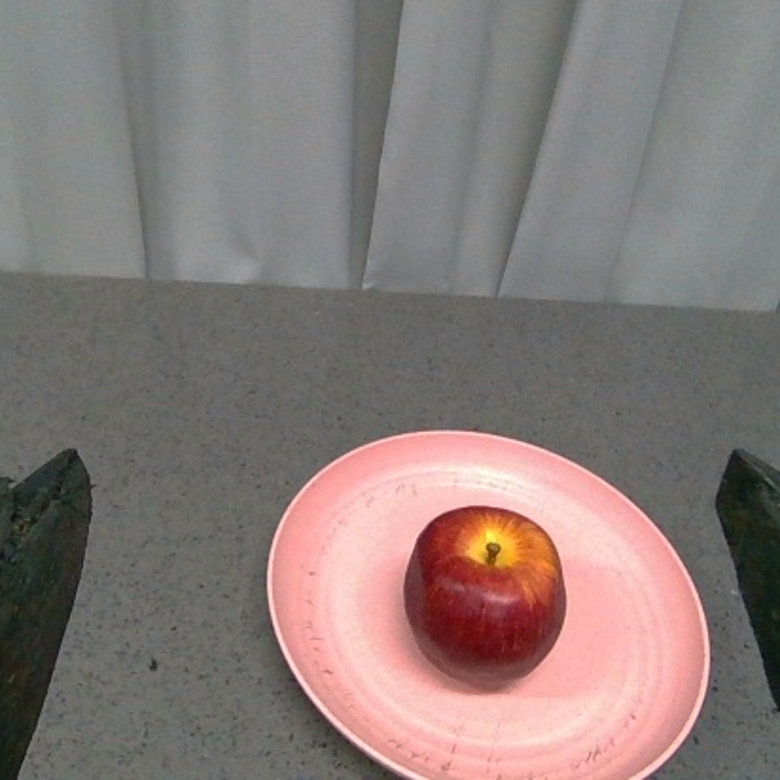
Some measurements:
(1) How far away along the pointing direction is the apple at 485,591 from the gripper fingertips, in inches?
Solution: 6.1 in
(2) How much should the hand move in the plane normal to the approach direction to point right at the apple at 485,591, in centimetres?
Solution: right by 6.1 cm; down by 20.0 cm
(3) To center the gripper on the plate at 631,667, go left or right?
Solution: right
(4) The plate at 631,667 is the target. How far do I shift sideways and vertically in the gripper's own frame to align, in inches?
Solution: right by 5.8 in; down by 10.7 in
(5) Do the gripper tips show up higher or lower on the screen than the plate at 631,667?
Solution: higher
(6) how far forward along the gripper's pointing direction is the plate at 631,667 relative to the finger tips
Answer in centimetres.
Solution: 16.9 cm
